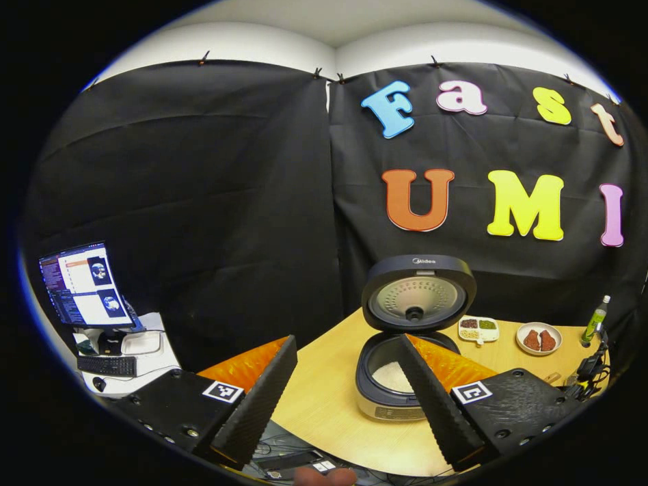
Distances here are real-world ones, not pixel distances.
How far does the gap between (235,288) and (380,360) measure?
2.279 ft

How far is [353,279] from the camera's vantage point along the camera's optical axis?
1.13 m

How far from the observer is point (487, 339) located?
1.548 ft

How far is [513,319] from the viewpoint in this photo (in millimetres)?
603

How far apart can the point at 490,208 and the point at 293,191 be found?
2.766 feet

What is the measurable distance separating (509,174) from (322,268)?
995 millimetres

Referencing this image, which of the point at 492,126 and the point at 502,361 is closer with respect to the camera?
the point at 502,361

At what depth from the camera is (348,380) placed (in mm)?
449

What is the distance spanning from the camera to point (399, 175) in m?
0.88

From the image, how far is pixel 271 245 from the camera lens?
3.110ft

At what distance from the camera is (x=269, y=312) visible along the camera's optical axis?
3.224ft

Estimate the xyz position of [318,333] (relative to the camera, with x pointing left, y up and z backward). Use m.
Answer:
(0.047, -0.579, -1.146)

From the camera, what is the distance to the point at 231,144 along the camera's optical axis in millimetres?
763

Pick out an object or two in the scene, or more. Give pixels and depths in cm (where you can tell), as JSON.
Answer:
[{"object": "rice cooker", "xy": [398, 380], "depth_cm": 37.8}, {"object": "monitor", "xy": [83, 284]}]

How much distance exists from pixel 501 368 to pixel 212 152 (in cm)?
127.3

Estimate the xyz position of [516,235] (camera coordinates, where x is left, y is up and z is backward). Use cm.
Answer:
(-72.5, 3.9, -59.2)

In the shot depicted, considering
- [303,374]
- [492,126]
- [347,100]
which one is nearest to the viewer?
[303,374]

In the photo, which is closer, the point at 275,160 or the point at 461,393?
the point at 461,393
